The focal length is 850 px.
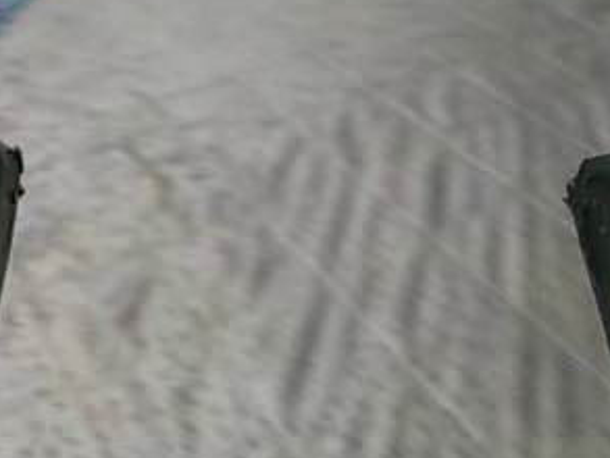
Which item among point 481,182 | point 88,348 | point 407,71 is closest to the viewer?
point 88,348

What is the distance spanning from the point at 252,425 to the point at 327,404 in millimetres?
49

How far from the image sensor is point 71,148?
75.2cm

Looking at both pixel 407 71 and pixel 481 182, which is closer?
pixel 481 182

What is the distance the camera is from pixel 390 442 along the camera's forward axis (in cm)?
52.8

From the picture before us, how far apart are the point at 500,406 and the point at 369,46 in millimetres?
449

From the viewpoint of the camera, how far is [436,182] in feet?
2.342

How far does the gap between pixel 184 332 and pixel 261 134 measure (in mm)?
240

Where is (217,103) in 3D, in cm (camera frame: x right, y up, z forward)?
(-8.6, 12.1, 80.5)

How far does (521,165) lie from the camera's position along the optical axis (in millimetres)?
733

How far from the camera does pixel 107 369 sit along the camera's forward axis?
56.5 cm

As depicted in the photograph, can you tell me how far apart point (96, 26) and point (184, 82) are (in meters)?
0.171

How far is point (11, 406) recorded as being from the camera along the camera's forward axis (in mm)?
542

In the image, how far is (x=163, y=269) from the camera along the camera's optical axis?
24.93 inches

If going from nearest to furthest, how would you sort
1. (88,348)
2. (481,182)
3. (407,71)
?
(88,348) < (481,182) < (407,71)

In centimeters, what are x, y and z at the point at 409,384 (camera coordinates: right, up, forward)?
(6.4, -9.7, 55.9)

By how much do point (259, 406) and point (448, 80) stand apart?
1.380 ft

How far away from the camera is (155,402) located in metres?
0.545

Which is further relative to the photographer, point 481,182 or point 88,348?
point 481,182

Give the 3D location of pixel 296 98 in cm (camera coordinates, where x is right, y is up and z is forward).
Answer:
(-1.0, 12.5, 80.9)

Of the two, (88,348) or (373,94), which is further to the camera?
(373,94)

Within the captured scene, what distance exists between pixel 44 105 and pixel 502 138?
434 mm

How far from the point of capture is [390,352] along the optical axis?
577 millimetres
